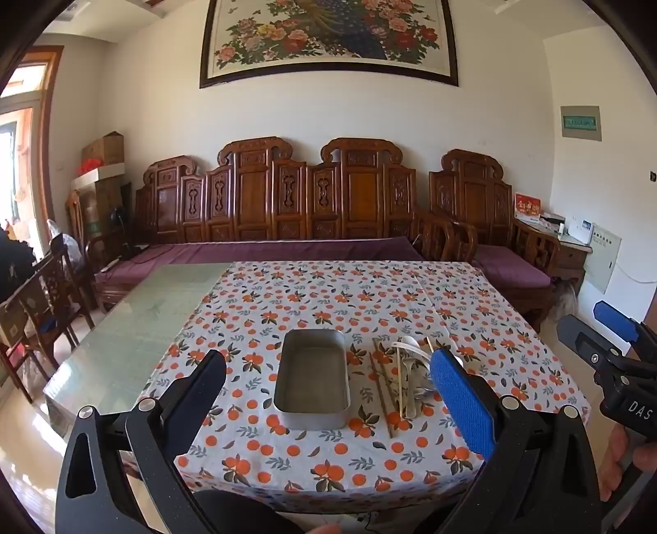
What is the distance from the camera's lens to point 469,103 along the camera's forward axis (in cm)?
125.5

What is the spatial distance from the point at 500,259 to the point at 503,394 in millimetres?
1142

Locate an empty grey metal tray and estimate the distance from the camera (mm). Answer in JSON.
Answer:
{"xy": [313, 380], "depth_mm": 462}

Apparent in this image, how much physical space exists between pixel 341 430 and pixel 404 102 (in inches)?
69.60

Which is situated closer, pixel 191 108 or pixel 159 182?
pixel 191 108

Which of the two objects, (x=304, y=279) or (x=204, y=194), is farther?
(x=204, y=194)

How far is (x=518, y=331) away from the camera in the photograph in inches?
21.79

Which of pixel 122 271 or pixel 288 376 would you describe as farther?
pixel 122 271

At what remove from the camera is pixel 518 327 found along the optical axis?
569 millimetres

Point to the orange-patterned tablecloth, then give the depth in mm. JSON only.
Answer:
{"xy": [329, 304], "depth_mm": 706}

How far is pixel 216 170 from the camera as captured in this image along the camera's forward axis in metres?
1.493

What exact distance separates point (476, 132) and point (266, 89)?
148.0 cm

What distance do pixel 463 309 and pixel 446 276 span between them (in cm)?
21.7

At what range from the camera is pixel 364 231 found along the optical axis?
1.569m

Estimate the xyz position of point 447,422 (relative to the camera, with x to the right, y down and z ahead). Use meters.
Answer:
(0.209, 0.251, 0.356)

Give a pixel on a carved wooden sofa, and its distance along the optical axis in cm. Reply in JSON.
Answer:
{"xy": [312, 214], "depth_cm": 155.2}

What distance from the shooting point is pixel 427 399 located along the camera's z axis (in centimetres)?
40.8

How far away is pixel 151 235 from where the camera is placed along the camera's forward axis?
63.13 inches

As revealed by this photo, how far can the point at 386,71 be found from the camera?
120.6 cm

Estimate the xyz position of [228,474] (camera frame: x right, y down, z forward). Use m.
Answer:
(-0.150, 0.294, 0.276)
